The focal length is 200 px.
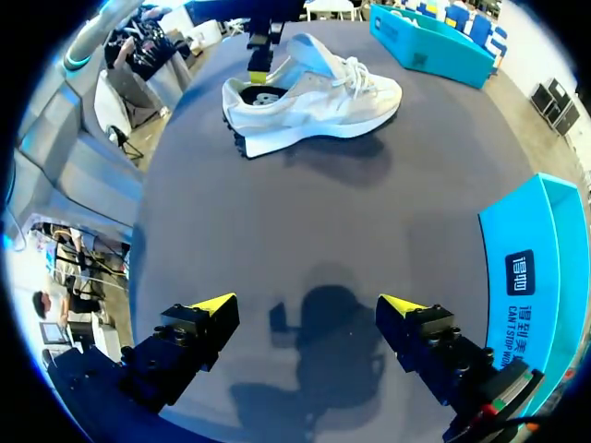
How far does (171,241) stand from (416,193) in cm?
39.0

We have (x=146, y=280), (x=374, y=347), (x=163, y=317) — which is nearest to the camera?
(x=163, y=317)

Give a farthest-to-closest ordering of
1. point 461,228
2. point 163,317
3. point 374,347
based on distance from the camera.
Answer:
point 461,228 → point 374,347 → point 163,317

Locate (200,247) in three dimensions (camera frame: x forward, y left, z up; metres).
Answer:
(0.256, 0.159, -0.031)

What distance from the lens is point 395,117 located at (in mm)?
282

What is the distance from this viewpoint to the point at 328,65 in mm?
180

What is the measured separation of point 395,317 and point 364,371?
0.177 meters

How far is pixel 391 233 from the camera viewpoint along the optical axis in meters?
0.232

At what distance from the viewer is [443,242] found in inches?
8.63

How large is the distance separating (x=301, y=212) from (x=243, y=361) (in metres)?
0.221

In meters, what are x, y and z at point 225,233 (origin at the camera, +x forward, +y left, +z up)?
(0.257, 0.117, -0.008)

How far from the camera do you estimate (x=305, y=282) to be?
22.8 centimetres

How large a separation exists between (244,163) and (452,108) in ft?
1.491

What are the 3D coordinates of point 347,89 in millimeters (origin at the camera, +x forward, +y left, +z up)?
(210, -53, 184)

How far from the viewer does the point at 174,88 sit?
907 millimetres

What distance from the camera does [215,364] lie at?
206mm

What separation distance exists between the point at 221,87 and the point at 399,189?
0.492 meters

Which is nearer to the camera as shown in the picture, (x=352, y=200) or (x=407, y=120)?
(x=352, y=200)

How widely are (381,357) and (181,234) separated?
0.342m

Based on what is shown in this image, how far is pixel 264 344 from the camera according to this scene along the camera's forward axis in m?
0.211

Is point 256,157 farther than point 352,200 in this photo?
Yes

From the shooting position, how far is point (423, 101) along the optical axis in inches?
11.47
